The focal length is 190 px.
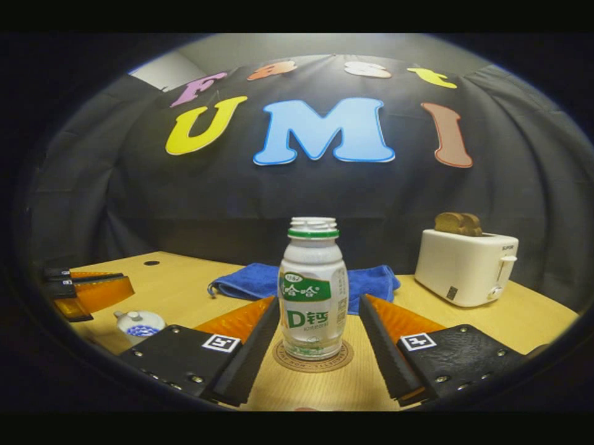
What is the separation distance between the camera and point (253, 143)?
0.48 meters

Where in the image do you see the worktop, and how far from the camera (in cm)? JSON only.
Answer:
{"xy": [182, 291], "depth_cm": 30.3}

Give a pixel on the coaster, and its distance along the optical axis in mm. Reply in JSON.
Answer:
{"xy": [312, 360], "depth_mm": 134}

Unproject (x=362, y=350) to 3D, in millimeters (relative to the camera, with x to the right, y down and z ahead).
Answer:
(75, 166, 155)

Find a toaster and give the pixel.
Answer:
[463,265]

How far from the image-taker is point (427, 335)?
5.6cm

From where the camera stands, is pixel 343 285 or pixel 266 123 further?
pixel 266 123

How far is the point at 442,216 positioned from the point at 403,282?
20.6 cm

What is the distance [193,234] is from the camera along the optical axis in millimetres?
581

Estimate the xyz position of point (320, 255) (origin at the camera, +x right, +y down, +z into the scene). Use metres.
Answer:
(0.016, 0.026, 0.130)

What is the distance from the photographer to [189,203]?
0.57m

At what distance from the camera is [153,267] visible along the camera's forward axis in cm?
40.9

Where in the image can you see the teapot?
(140,324)

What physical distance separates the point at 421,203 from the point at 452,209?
0.356ft

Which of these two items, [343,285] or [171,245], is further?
[171,245]

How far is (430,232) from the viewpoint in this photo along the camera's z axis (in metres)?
0.34

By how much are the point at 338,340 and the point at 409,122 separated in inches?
22.76

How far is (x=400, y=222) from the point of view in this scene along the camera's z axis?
1.372 feet

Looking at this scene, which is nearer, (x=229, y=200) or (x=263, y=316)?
(x=263, y=316)

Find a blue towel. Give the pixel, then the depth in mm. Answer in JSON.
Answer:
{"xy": [257, 281], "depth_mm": 333}

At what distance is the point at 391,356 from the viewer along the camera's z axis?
0.05m

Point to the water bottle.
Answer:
(314, 291)

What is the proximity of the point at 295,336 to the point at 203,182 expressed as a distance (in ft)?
1.90
